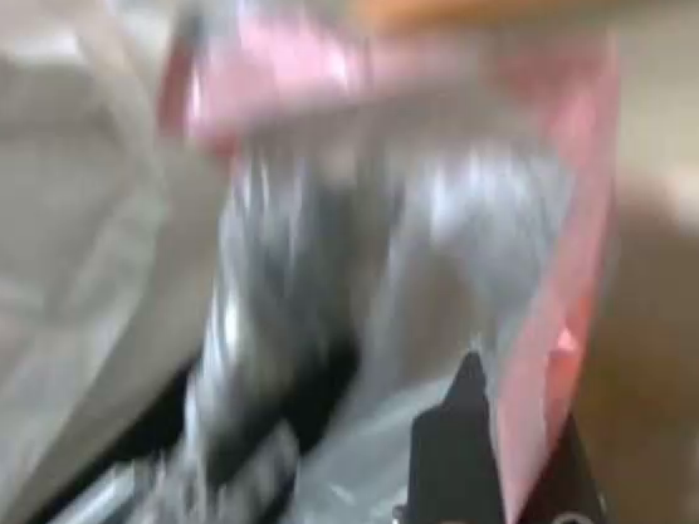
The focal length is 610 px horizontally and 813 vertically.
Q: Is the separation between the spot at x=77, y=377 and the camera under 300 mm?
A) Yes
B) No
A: B) No
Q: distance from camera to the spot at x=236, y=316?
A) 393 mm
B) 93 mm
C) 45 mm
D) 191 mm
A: D) 191 mm
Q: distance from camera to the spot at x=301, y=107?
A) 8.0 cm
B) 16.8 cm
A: B) 16.8 cm
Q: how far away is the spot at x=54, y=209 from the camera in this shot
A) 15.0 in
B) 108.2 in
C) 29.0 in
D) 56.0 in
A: A) 15.0 in
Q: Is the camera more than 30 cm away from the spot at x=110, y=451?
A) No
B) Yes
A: B) Yes
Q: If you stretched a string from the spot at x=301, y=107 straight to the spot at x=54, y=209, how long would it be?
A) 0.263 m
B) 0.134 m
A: A) 0.263 m
